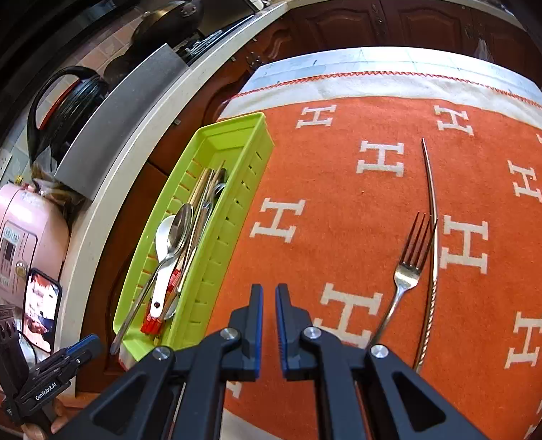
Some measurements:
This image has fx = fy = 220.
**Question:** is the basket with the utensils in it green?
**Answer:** Yes, the utensil basket is green.

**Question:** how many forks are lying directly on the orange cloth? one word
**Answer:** One

**Question:** Which of the fork at (408, 269) and the orange blanket at (338, 173) is at the front, depth-wise?
**Answer:** fork

**Question:** Give the depth of the spot at (175, 230) relative to the camera. Measure in cm. Leave out the unit.
**Answer:** 23.7

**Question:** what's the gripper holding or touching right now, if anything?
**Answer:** The gripper isn't holding anything; its black fingers are empty.

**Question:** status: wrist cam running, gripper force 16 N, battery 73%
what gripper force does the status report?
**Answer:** 16 N

